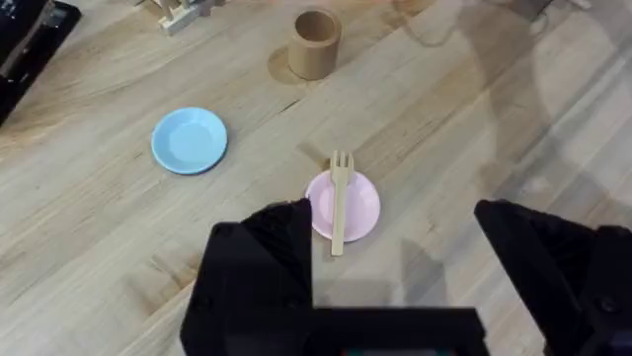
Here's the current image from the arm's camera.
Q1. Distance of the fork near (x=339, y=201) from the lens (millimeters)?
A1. Approximately 374mm.

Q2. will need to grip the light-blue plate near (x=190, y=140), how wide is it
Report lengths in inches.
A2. The light-blue plate near (x=190, y=140): about 3.2in.

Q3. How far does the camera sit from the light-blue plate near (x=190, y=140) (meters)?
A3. 0.393m from the camera.

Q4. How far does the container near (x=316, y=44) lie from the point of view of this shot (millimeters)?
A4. Looks like 386mm.

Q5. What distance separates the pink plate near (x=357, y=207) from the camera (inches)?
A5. Depth: 14.9in.

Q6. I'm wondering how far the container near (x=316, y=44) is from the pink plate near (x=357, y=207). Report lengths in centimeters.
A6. Best guess: 18.0cm.

